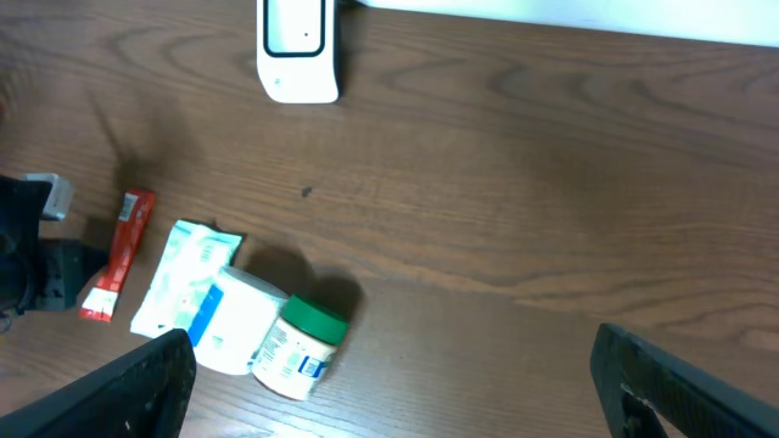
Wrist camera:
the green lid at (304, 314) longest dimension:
6.5 cm
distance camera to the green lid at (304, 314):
37.7 cm
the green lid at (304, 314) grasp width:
2.8 cm
